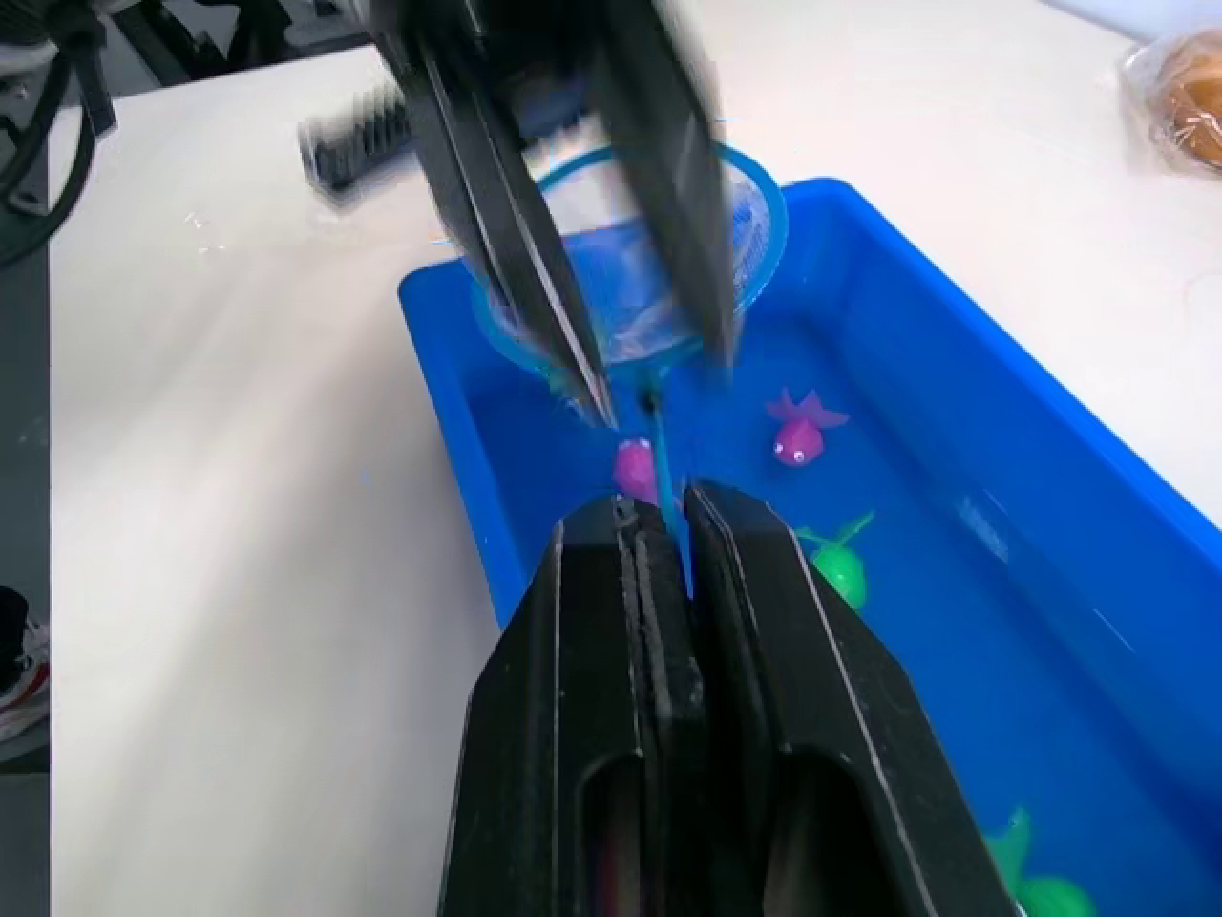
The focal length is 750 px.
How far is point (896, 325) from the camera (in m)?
0.28
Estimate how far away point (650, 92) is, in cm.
11.4
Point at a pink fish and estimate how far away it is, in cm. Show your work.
Location: (799, 440)
Edge pixels: (771, 403), (822, 446)
Span in the image = √((822 − 771)² + (446 − 403)²) = 67 px
Real span ≈ 2.7 cm
Distance from the camera = focal length × real span ÷ span in the image = 750 × 2.7 ÷ 67 = 30.2 cm
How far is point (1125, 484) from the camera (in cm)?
21.0
